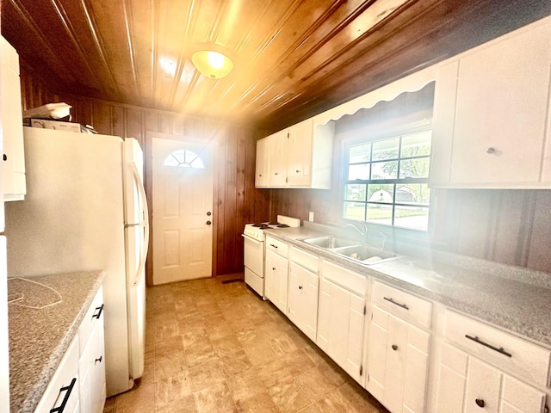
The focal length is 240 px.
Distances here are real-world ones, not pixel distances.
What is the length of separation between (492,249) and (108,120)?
3886 millimetres

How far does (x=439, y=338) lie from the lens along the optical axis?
122cm

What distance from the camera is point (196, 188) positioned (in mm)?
3475

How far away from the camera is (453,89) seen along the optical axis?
1389 millimetres

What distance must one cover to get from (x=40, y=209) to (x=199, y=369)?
1539mm

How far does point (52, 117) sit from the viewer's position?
1476 mm

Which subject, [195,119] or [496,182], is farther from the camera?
[195,119]

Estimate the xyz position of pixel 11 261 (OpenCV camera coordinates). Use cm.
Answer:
(-144, 30, 130)

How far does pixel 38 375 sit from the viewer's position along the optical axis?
2.34 feet

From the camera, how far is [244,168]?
3797 millimetres

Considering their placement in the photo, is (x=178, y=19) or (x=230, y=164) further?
(x=230, y=164)

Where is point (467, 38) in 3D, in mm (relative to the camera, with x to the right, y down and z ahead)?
(1235, -1085, 1536)

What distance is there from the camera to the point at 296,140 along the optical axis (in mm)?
2803

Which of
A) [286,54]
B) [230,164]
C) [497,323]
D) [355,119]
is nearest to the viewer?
[497,323]

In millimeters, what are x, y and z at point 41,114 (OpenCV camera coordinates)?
(-1432, -567, 1460)

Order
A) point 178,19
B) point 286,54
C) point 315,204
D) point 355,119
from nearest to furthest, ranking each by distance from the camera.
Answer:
point 178,19 < point 286,54 < point 355,119 < point 315,204

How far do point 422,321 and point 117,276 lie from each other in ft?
6.05

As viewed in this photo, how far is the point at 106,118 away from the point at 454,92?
11.3ft

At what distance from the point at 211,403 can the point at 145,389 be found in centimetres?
50

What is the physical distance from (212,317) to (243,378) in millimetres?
895

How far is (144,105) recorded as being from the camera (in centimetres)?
299

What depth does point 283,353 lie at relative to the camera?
2.06 meters

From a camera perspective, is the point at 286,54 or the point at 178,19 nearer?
the point at 178,19
